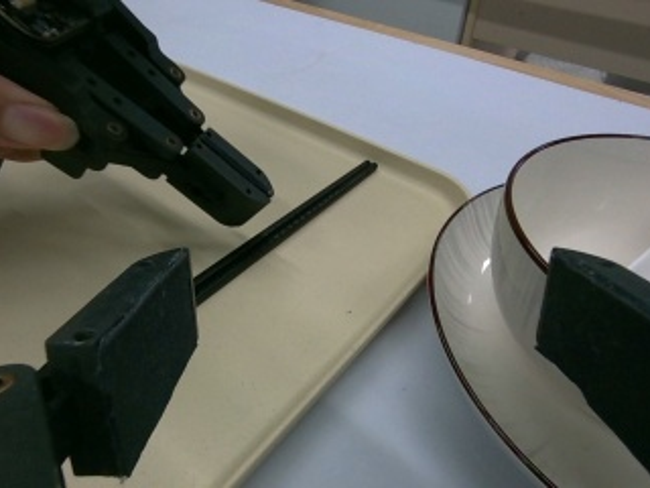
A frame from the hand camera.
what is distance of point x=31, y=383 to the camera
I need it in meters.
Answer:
0.061 m, roughly.
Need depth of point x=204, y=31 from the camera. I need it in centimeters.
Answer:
The depth is 47.2 cm.
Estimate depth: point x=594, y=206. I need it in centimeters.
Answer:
About 16.8 cm from the camera.
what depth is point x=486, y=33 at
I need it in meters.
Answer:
Estimated at 1.399 m.
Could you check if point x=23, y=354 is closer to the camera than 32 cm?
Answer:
yes
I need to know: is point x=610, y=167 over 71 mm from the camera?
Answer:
yes
